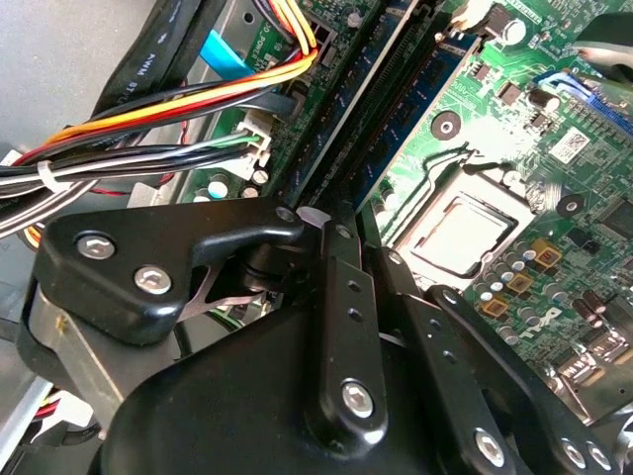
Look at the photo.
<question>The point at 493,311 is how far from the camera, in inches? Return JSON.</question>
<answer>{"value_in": 7.9}</answer>
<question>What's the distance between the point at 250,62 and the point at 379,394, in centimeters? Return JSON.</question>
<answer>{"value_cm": 12.1}</answer>
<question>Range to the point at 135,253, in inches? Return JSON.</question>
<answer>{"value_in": 3.0}</answer>
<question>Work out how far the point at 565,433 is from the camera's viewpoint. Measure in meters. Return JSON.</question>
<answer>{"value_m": 0.084}</answer>
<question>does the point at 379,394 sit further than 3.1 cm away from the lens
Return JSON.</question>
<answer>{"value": true}</answer>
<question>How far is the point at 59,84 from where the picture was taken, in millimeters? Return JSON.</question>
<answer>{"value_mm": 158}</answer>
